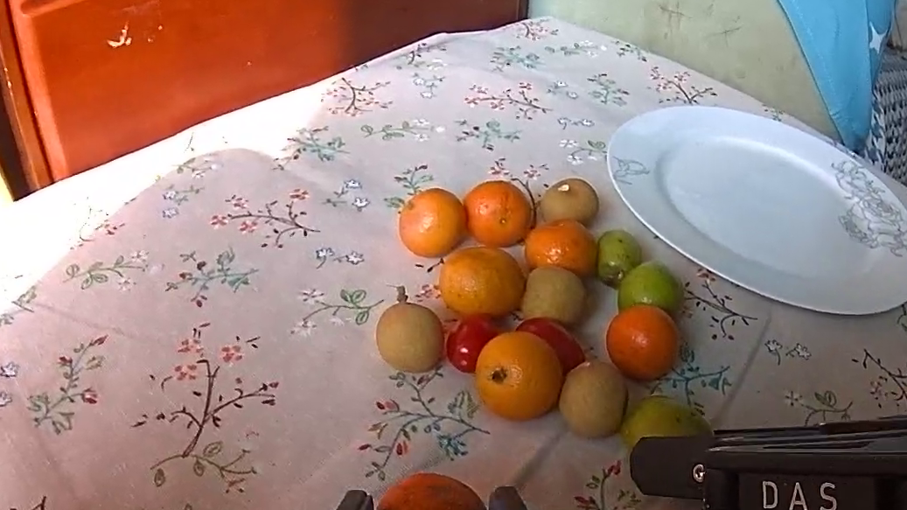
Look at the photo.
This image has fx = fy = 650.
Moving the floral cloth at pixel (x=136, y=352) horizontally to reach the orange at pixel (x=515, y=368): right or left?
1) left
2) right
2

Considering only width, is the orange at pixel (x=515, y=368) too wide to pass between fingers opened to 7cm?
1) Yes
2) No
2

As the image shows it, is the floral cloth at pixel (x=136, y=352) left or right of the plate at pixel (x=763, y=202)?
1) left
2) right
1

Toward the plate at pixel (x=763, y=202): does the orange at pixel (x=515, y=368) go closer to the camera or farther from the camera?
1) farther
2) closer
1

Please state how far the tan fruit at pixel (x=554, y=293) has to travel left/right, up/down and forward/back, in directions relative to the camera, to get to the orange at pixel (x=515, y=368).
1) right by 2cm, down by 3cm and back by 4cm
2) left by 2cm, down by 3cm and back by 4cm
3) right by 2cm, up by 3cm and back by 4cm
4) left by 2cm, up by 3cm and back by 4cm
2

